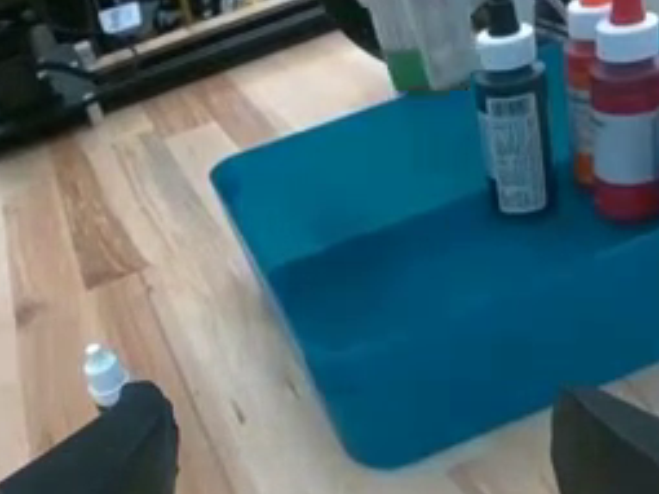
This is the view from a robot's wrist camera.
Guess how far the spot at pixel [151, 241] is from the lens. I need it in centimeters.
52.0 centimeters

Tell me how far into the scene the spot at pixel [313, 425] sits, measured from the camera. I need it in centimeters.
35.2 centimeters

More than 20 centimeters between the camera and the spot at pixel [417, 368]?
yes

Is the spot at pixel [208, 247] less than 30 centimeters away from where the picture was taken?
no

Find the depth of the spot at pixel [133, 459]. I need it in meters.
0.081 meters

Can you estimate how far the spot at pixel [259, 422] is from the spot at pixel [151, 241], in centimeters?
19.7 centimeters

